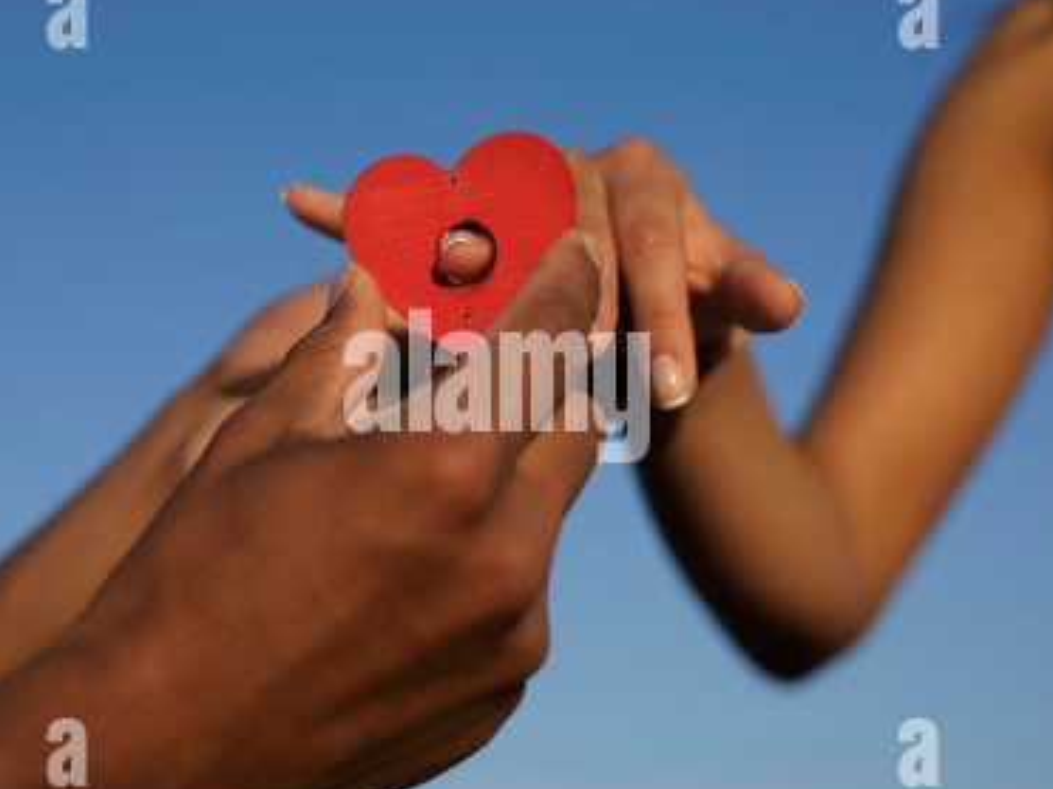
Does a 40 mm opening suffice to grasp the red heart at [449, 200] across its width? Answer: No
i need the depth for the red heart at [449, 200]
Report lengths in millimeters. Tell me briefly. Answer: Roughly 458 mm from the viewpoint.
